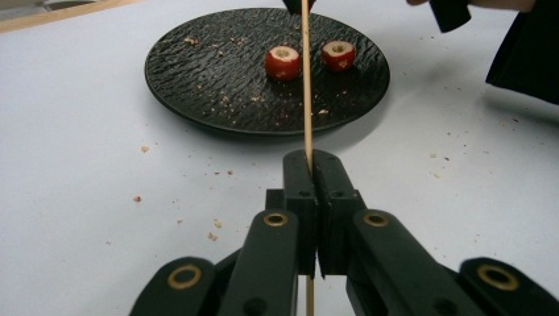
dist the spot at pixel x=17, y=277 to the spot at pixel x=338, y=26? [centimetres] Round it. ~32 centimetres
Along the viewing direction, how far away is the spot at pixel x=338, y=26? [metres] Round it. ~0.30 metres
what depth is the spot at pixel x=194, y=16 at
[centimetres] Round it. ~35 centimetres
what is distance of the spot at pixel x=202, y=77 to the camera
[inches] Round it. ~10 inches
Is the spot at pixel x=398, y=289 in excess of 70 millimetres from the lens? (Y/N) N
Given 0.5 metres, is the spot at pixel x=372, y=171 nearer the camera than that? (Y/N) Y
